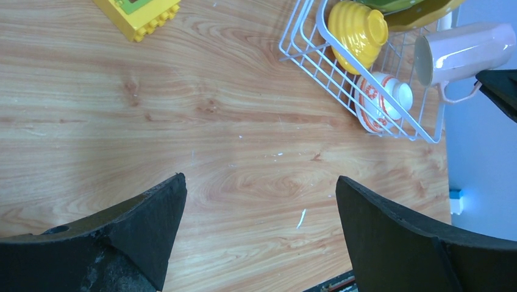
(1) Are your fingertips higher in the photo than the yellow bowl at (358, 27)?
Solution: No.
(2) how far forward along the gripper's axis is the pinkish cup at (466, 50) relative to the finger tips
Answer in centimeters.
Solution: 26.2cm more.
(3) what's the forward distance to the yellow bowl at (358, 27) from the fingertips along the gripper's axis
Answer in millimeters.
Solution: The yellow bowl at (358, 27): 320mm.
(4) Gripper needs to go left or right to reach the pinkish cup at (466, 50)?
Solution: Pretty sure it's right.
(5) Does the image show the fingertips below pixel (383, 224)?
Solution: No.
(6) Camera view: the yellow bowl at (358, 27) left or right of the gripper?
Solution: Pretty sure it's right.
